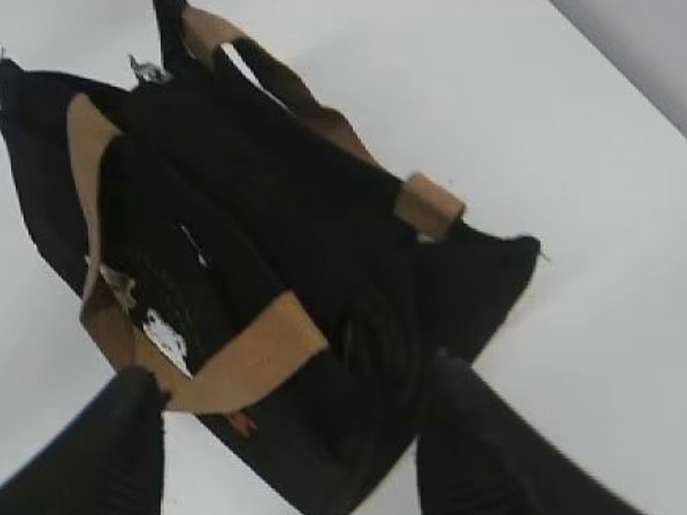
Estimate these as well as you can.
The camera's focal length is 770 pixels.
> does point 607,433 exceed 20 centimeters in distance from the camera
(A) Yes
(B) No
A
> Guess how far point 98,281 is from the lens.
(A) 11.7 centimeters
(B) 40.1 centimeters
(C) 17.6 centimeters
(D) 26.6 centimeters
B
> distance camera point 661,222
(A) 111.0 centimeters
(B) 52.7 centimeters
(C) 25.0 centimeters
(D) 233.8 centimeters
B
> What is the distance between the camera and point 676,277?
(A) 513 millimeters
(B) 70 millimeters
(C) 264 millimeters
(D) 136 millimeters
A
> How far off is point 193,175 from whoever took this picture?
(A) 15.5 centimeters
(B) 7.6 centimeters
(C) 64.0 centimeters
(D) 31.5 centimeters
D
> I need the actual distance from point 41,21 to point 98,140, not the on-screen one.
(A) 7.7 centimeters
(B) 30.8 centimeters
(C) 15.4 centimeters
B
